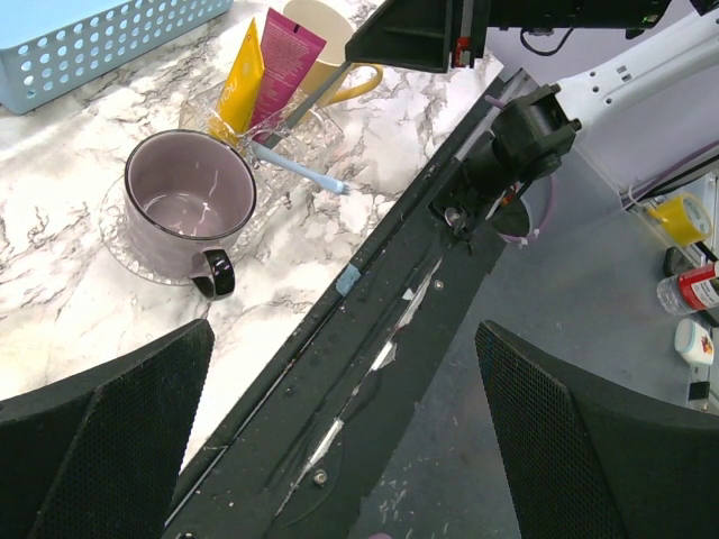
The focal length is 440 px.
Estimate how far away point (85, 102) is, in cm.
38.5
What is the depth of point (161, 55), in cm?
43.8
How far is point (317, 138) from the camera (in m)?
0.470
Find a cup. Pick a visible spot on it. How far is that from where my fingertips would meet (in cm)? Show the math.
Where the fingertips would meet: pixel (343, 330), depth ≈ 14.9 cm
Cup: pixel (191, 188), depth ≈ 37.4 cm
Ahead = object depth − fingertip depth = 37.4 − 14.9 = 22.5 cm
Right of the fingertips ≈ -14.0 cm
Down from the fingertips ≈ -9.3 cm
Total distance = √(ahead² + right² + down²) = √(22.5² + (-14.0)² + (-9.3)²) = 28.1 cm
